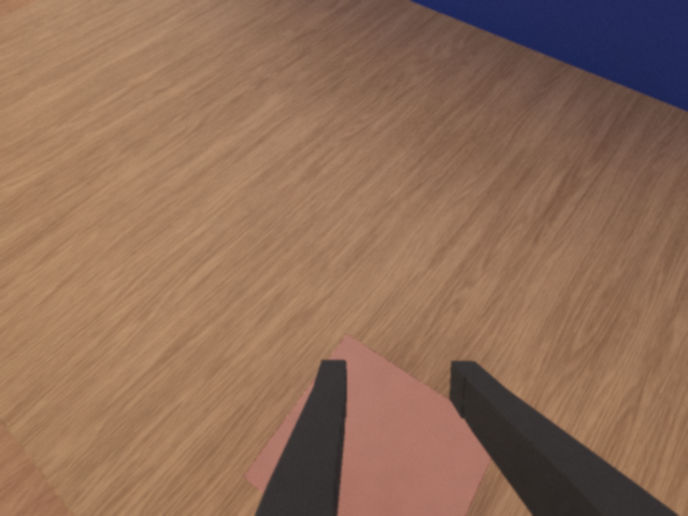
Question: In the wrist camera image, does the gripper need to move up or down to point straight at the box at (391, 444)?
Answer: Down.

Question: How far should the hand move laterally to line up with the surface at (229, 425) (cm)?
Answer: 10.8 centimeters to the left.

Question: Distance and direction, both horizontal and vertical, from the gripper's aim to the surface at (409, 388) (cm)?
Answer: 2.4 centimeters to the right, 5.1 centimeters down.

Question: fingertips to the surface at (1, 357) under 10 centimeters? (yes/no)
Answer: No.

